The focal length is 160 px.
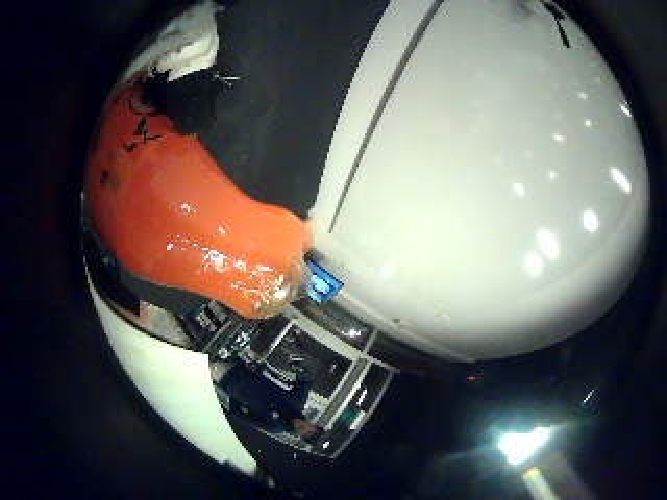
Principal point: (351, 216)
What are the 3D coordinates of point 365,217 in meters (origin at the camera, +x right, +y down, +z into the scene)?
(0.033, 0.047, 0.865)

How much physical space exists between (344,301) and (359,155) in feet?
5.476

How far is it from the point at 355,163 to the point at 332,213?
1.224 ft

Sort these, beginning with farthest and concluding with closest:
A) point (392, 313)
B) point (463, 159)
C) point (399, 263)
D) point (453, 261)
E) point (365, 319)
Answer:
point (365, 319), point (392, 313), point (399, 263), point (453, 261), point (463, 159)

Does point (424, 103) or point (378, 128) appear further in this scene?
point (378, 128)

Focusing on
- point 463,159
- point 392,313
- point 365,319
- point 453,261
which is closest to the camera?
point 463,159

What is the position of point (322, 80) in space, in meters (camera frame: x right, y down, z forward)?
(-0.120, -0.408, 0.400)

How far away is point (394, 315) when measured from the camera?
4.700 ft

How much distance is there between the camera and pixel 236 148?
30.2 cm

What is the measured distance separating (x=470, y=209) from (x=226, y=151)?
2.786 feet

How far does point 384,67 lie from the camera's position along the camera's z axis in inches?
16.89

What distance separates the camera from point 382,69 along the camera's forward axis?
1.431 ft

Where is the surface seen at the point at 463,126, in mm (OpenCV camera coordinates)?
(351, -281, 431)

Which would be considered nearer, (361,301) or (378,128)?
(378,128)

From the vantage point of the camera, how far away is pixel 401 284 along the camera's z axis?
3.498 ft

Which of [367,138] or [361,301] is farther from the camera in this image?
[361,301]

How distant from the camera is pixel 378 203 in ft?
2.548

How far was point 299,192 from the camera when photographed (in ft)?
2.365

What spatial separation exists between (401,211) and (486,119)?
0.523m

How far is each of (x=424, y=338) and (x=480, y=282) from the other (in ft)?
4.651

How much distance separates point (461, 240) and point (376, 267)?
0.617m

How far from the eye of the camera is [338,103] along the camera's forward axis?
0.558m

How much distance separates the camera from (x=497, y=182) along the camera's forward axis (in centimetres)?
47.3
